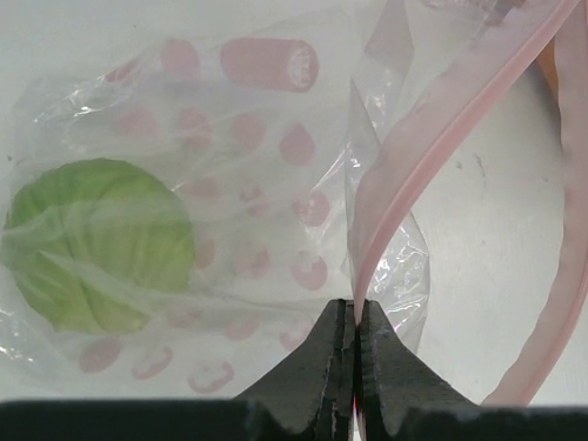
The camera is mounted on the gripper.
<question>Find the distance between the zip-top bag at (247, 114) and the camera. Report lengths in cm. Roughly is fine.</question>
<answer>37</answer>
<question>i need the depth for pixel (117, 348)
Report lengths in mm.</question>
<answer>344</answer>
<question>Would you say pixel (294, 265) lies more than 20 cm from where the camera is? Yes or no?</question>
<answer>yes</answer>
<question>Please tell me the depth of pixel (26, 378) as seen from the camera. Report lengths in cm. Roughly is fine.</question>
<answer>34</answer>
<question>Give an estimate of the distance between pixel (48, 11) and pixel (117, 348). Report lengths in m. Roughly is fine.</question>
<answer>0.23</answer>
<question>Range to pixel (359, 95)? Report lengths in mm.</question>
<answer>373</answer>
